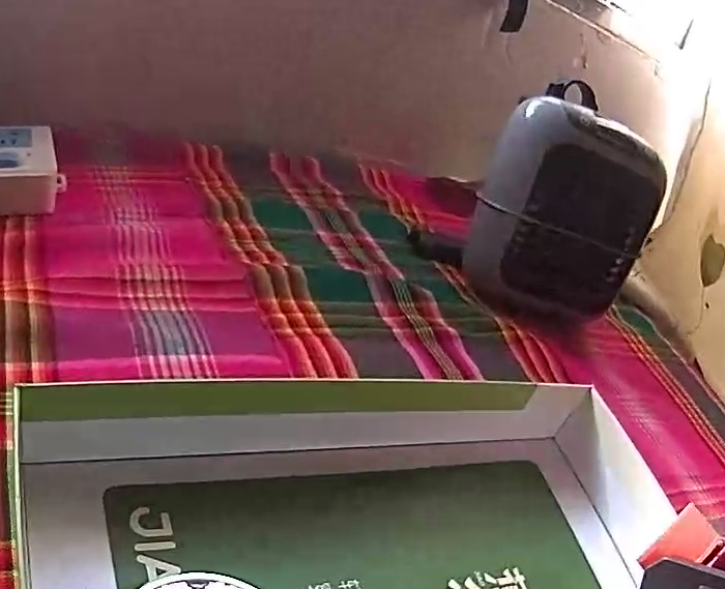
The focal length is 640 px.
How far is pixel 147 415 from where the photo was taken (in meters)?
0.189

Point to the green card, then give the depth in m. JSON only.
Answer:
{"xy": [405, 571], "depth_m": 0.202}

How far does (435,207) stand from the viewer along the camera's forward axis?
1.654ft

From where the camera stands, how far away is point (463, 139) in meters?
0.547

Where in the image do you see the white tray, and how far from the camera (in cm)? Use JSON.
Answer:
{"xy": [607, 459], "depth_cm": 26.9}

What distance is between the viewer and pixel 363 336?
1.033 ft

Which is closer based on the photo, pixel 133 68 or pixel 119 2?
pixel 119 2

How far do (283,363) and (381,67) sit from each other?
0.302 meters

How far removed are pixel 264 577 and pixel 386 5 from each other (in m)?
0.418

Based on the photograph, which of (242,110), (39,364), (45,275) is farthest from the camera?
(242,110)

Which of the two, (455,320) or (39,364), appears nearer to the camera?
(39,364)

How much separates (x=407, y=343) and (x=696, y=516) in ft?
0.577

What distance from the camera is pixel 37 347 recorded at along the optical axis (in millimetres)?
226

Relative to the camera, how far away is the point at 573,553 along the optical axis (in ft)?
0.793

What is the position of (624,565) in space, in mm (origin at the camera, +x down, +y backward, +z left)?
(109, -248, -122)

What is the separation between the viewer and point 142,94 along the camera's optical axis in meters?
0.418

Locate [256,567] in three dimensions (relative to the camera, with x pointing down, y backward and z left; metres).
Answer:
(0.084, -0.181, 0.031)

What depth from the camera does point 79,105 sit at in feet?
1.316

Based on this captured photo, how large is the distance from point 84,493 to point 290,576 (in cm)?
7.1
